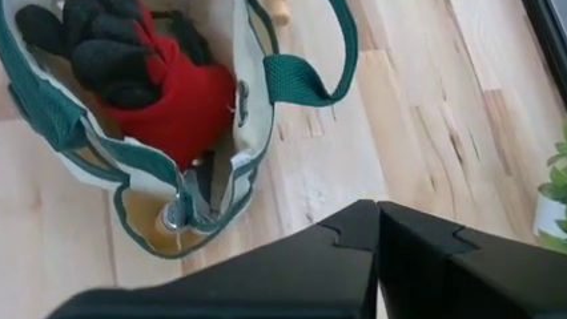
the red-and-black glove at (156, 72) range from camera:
267 millimeters
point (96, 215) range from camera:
334 millimeters
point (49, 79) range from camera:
217 millimeters
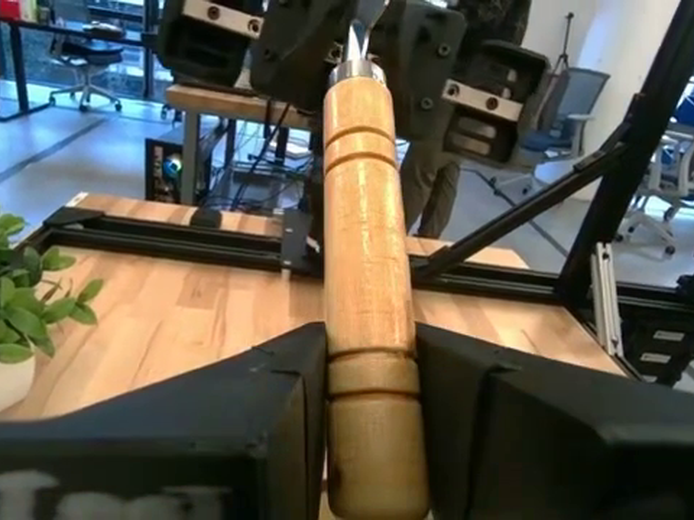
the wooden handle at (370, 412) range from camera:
85 millimeters
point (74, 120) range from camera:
3948 millimeters
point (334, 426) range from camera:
86 millimeters
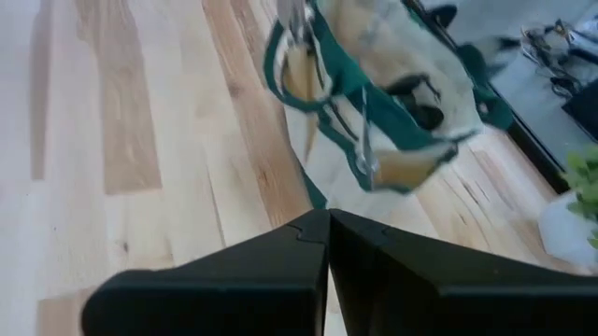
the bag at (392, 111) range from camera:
200 millimeters
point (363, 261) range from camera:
72 millimeters
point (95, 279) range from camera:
228 millimeters
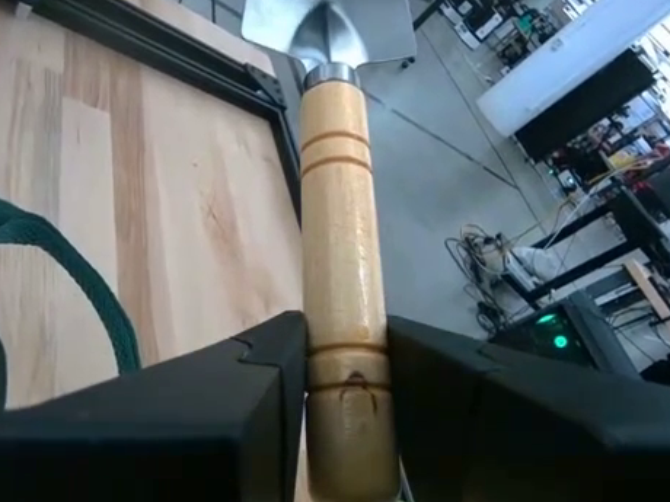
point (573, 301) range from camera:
2716 millimeters
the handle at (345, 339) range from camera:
88 millimeters
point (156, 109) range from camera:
496 millimeters
